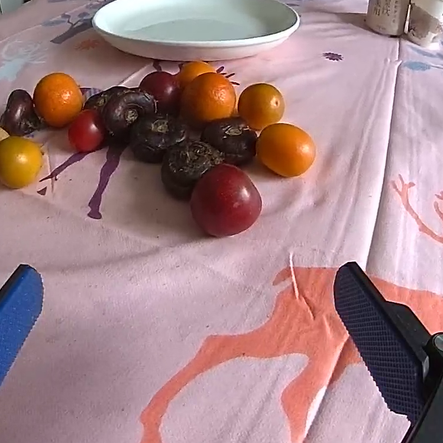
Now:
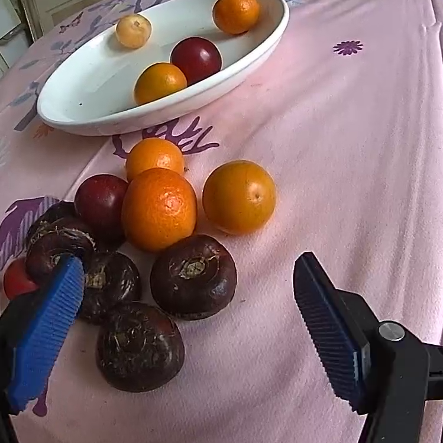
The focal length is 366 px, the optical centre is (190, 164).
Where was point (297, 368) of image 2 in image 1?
[297, 197]
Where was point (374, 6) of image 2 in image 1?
[356, 39]
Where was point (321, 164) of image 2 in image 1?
[308, 108]
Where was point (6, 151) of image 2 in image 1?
[44, 53]
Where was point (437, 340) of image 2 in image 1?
[378, 199]
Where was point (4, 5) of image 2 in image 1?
out of view
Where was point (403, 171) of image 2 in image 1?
[359, 123]
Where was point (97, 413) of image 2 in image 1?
[151, 214]
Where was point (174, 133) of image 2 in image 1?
hidden
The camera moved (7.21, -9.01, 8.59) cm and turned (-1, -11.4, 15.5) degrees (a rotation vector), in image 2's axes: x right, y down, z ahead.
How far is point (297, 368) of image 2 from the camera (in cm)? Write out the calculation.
In image 1: (297, 197)
Lens distortion: too large to triangulate
Depth ≈ 12.6 cm
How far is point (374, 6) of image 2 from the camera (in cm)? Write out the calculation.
In image 1: (356, 39)
Lens distortion: too large to triangulate
Depth ≈ 30.9 cm
